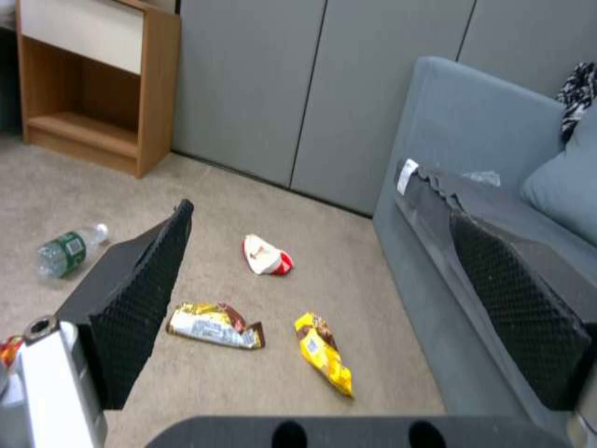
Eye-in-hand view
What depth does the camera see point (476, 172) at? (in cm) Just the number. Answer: 111.3
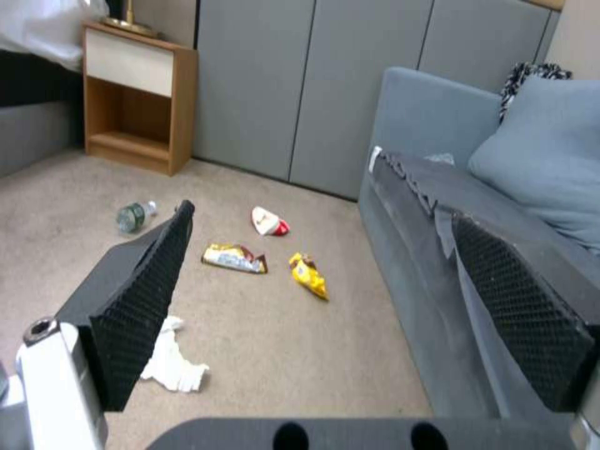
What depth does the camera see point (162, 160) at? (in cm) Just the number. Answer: 136.8
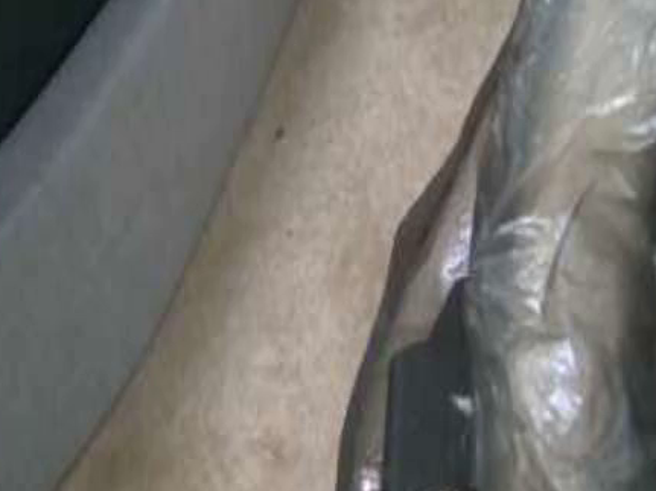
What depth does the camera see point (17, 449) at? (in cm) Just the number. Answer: 53.3
